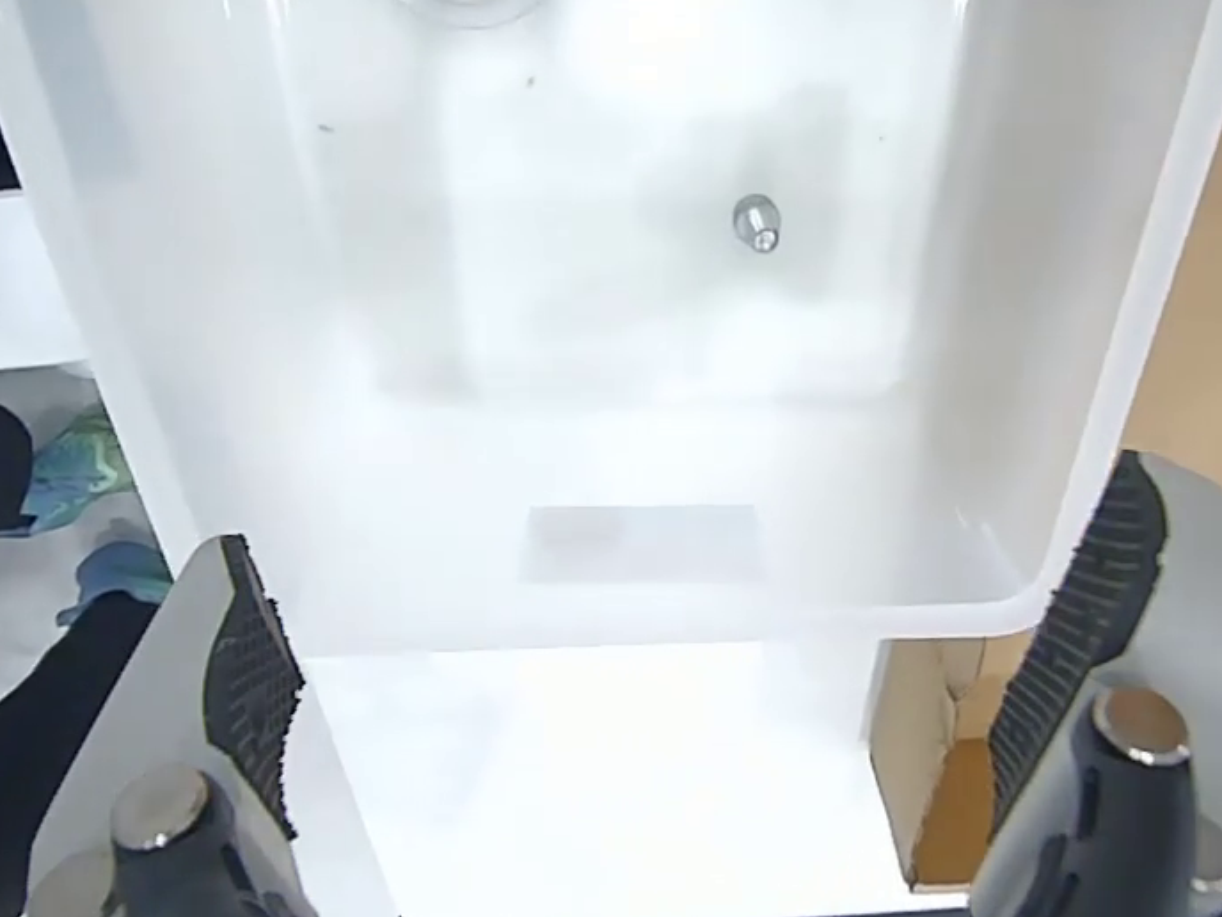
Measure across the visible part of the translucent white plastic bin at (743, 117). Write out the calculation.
True size ~ 19.3 cm
Opposite edges: (2, 117), (1221, 117)
Apparent size = 1221 - 2 = 1219 px
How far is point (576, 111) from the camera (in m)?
0.221
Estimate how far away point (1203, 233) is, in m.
0.248
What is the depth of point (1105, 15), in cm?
15.9
